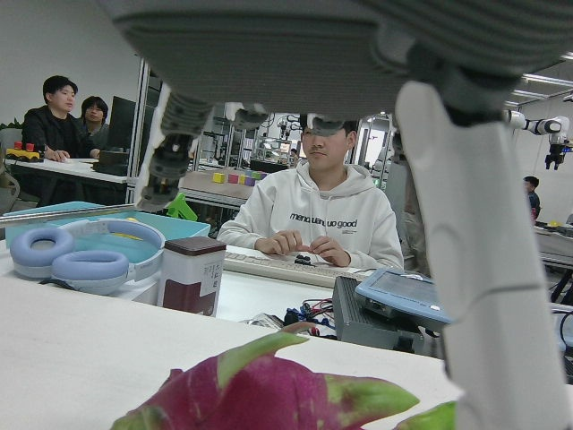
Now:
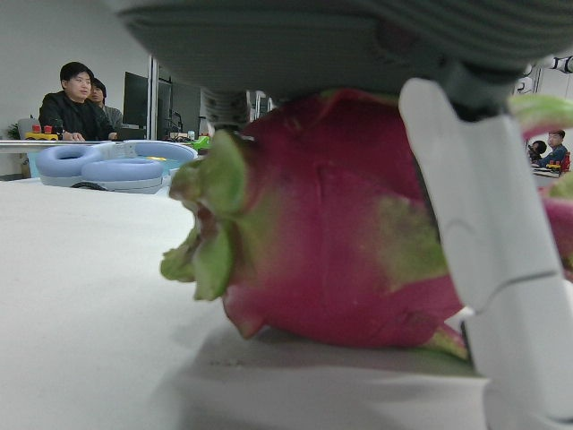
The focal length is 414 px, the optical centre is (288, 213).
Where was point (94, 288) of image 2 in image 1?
out of view
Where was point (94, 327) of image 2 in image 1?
out of view
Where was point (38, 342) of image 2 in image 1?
out of view
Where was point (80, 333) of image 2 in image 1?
out of view
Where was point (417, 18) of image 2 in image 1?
on the gripper
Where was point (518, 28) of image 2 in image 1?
on the gripper
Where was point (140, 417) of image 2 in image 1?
out of view
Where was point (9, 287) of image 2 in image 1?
out of view
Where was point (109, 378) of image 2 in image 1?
out of view
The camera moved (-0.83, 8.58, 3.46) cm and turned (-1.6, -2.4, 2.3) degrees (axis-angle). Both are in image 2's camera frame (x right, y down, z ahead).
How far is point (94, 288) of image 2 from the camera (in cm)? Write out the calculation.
Match in image 1: out of view, so can't triangulate
Depth by eye ~ 20.7 cm
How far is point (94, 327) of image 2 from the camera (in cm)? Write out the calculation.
Match in image 1: out of view, so can't triangulate
Depth by eye ~ 16.8 cm
